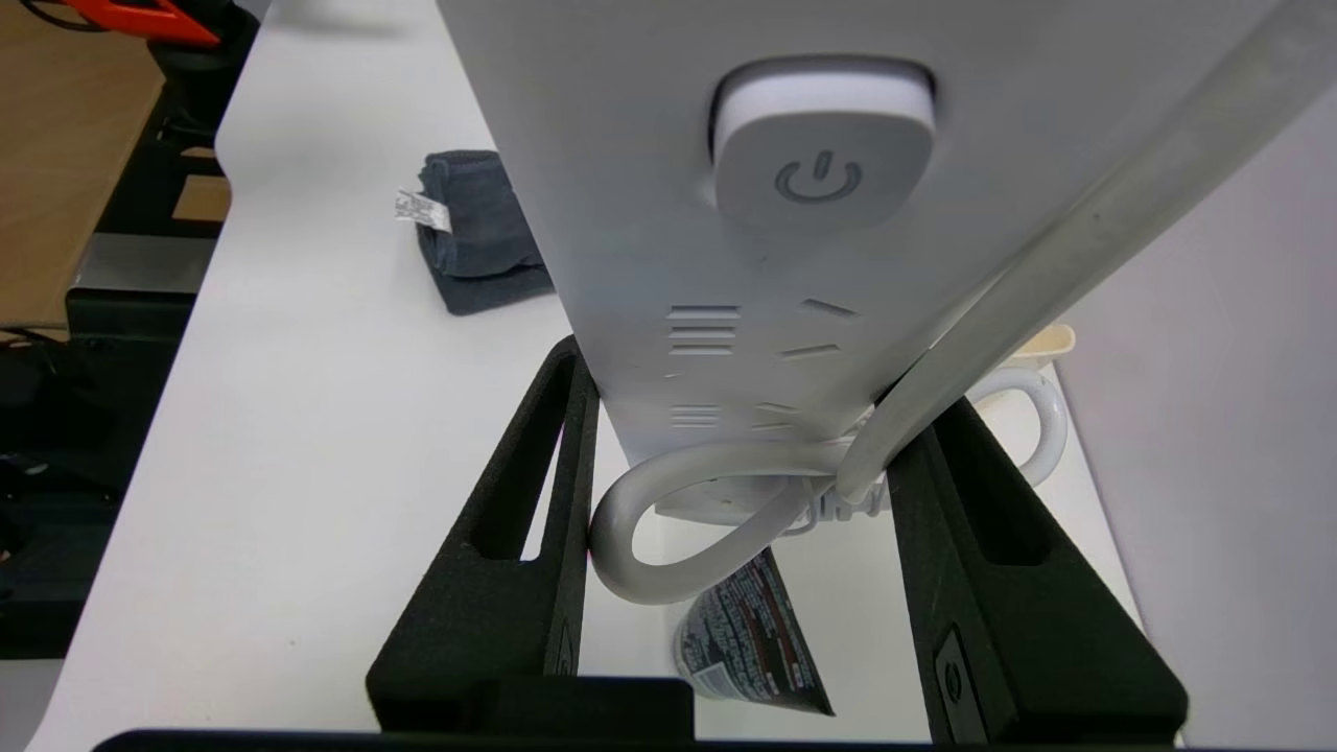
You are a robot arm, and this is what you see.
To grasp the rounded power button @ (823, 121), what opening width is needed? Tell me briefly.
Looks like 18 millimetres.

